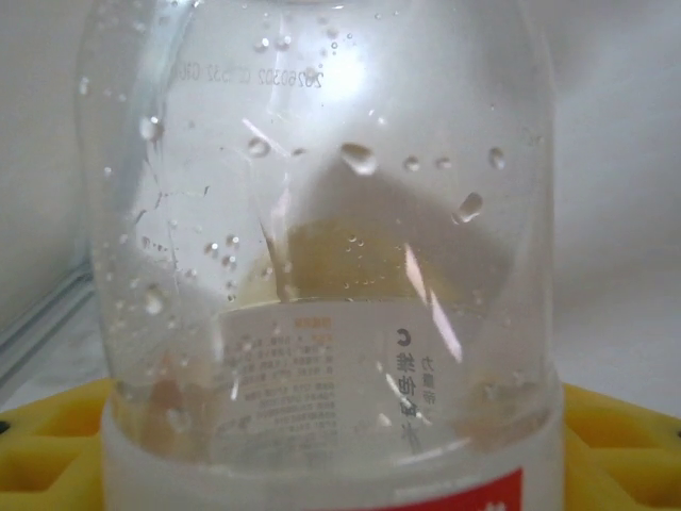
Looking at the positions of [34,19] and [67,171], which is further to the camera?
[67,171]

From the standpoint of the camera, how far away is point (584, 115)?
19.13 inches

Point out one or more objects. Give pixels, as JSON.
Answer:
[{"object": "clear bottle", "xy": [320, 213]}]

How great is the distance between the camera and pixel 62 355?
0.51 meters

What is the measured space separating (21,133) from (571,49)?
561mm

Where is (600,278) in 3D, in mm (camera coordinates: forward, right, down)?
(604, 383, 36)

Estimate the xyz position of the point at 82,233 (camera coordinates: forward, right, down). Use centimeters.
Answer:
(60.3, -37.5, -2.9)

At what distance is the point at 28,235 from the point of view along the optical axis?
472 millimetres

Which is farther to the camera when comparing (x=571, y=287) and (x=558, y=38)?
(x=571, y=287)

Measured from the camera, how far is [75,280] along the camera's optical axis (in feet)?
2.01

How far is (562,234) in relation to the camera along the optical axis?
573 mm

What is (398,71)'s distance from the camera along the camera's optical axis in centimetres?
26.4

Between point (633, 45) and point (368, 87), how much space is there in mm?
371

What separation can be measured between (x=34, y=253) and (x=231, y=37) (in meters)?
0.43

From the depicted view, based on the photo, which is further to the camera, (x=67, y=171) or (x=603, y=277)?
(x=603, y=277)

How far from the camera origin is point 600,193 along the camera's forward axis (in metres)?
0.53

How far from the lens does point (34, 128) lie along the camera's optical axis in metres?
0.39

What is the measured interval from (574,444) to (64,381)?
0.57 metres
